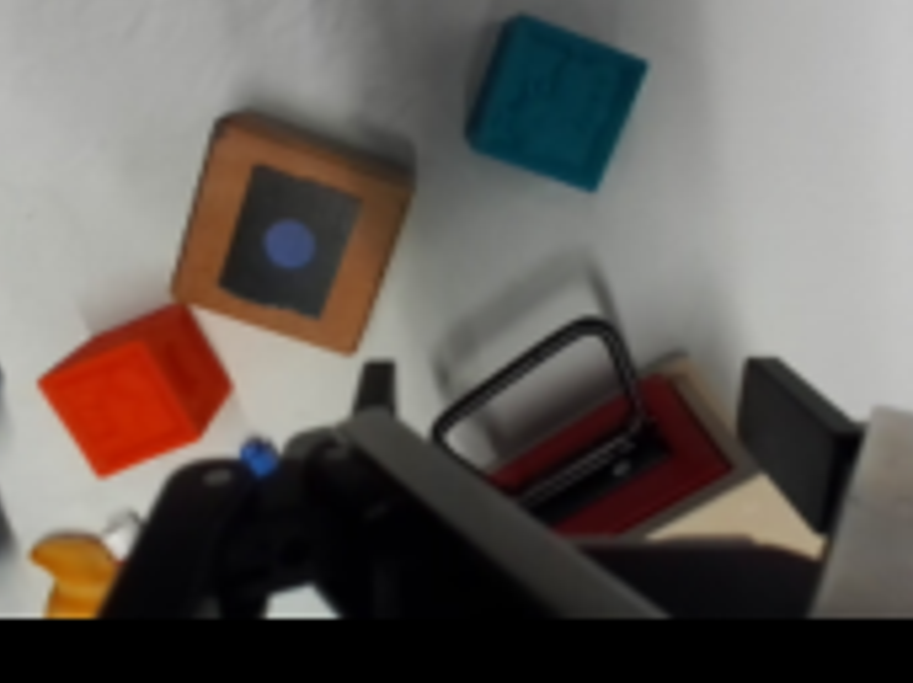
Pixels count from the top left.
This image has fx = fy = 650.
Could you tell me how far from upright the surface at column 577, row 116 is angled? 87 deg
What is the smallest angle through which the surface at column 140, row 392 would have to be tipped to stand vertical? 89 deg
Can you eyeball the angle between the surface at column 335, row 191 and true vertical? 85 deg
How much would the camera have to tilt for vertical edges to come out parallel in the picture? 69 deg
